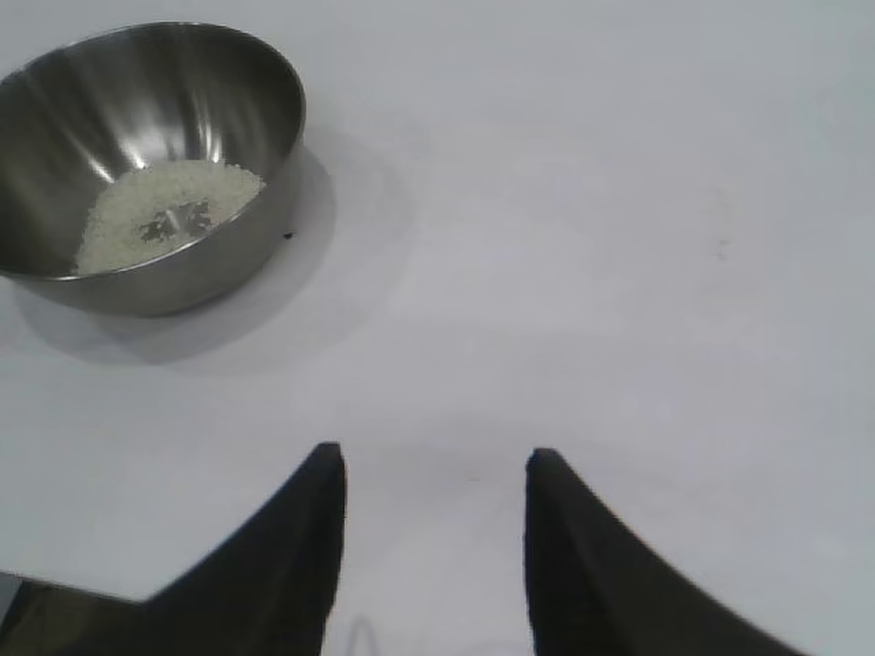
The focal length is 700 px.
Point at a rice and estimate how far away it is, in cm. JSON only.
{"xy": [159, 205], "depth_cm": 36.9}
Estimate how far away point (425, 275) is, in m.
0.342
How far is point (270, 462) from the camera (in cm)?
29.2
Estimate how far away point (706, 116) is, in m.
0.392
